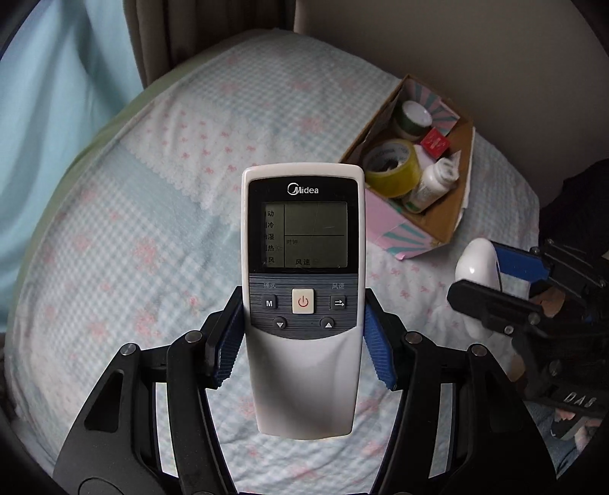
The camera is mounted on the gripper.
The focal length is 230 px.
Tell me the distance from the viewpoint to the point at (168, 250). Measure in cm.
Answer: 30.5 cm.
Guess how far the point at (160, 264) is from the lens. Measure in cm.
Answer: 29.7 cm.
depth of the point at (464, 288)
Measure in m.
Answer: 0.098 m.
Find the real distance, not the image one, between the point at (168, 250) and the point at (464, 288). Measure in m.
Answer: 0.350 m.
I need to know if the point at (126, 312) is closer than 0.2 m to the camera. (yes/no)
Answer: No.
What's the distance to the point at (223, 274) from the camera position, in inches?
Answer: 12.1 in.
